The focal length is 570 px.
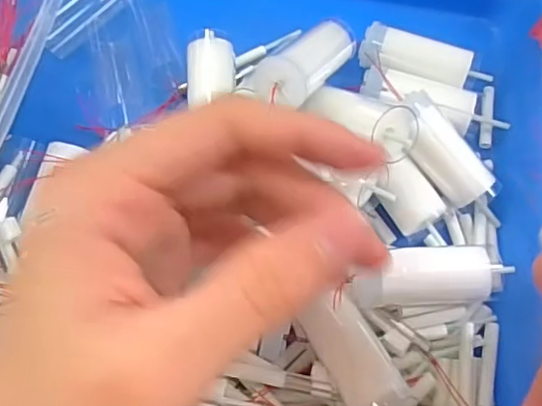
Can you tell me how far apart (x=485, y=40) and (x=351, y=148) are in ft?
0.522

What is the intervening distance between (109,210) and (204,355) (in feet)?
0.126

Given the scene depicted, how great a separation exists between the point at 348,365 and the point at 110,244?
9.7cm

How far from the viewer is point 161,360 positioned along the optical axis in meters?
0.115

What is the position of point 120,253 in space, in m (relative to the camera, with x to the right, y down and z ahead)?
(-0.033, 0.011, 0.131)

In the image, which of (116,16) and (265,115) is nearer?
(265,115)

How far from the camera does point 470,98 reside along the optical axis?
0.787 feet

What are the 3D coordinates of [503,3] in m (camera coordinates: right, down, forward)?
(0.108, -0.093, 0.258)

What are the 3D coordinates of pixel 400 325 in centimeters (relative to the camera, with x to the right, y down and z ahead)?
(4.7, 4.4, 20.8)

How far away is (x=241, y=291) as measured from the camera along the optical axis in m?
0.120

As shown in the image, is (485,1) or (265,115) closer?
(265,115)

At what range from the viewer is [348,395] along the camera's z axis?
18.5cm

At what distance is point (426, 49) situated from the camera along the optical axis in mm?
248

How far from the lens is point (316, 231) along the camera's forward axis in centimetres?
12.8

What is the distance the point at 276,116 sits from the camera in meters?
0.139

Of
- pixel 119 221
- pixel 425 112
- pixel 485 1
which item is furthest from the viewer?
pixel 485 1

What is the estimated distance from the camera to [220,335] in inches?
4.68

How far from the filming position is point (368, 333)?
19.5cm

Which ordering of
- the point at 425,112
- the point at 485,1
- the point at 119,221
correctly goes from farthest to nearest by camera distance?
the point at 485,1 → the point at 425,112 → the point at 119,221

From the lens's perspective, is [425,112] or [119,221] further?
[425,112]

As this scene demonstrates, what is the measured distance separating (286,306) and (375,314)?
0.321 ft

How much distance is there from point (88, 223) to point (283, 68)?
10.4 cm
